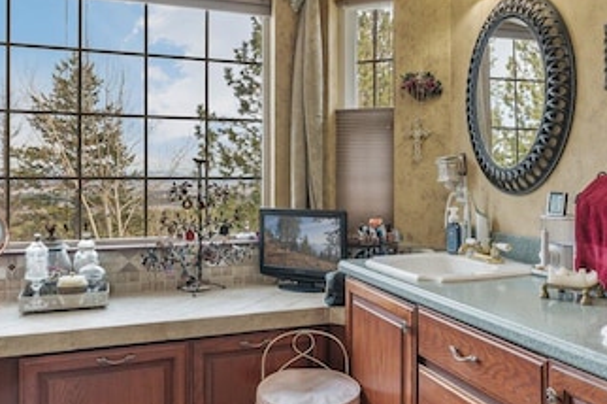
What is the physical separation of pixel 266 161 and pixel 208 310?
1.01m

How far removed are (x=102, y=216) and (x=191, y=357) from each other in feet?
3.35

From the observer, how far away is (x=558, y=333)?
1349 mm

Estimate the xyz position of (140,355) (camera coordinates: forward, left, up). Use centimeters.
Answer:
(237, 65, -61)

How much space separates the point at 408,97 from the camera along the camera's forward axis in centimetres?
296

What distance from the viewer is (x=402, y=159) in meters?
3.00

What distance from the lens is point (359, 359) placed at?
239cm

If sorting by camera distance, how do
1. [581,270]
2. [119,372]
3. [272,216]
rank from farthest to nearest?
[272,216] → [119,372] → [581,270]

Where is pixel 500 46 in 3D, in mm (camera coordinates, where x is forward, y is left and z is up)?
(2503, -902, 710)

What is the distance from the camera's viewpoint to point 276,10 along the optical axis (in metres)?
3.18

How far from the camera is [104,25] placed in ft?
9.96

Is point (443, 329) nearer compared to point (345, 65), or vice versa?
point (443, 329)

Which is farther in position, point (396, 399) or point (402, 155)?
point (402, 155)

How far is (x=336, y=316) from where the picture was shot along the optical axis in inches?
101

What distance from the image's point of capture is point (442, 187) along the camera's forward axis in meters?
2.92

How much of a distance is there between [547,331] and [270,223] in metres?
1.81

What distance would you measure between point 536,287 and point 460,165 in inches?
38.2

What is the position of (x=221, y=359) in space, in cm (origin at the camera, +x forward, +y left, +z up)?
(249, 34, -67)

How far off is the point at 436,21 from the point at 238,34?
1.12 metres

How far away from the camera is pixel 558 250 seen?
1.97 meters

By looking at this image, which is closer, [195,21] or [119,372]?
[119,372]

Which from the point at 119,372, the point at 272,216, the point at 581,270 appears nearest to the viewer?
the point at 581,270

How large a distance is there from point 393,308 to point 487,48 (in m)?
1.33
